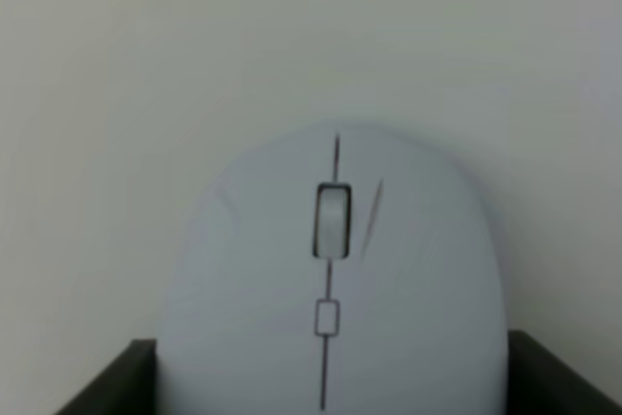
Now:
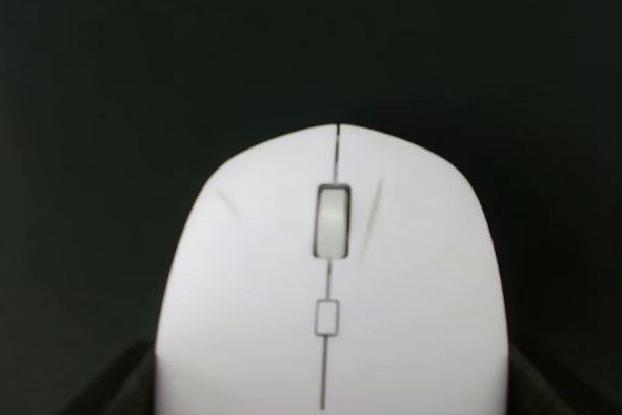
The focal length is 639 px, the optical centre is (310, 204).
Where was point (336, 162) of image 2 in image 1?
moved
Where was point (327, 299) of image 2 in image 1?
moved
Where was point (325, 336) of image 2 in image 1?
moved
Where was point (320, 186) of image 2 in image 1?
moved
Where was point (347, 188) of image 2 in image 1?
moved
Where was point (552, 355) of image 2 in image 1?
on the gripper
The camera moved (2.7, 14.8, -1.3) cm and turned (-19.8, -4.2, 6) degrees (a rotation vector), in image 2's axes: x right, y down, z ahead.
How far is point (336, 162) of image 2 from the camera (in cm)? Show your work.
In image 1: it moved, so can't triangulate
Depth ≈ 13.0 cm
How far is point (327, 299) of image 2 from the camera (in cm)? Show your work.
In image 1: it moved, so can't triangulate
Depth ≈ 11.6 cm
